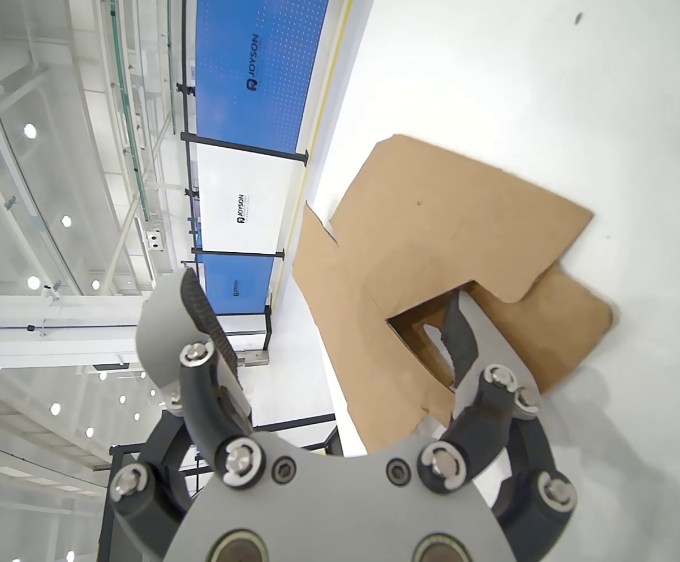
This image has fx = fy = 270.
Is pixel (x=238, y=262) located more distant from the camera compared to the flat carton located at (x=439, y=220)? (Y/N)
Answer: Y
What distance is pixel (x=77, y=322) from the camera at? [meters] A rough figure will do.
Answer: Roughly 3.07 m
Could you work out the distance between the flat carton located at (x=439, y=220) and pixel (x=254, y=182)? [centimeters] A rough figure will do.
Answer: Roughly 291 cm
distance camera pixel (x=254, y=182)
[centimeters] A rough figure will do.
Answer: Roughly 272 cm
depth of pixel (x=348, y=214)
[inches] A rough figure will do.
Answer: Roughly 9 in
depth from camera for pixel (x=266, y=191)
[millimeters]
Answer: Roughly 2812 mm
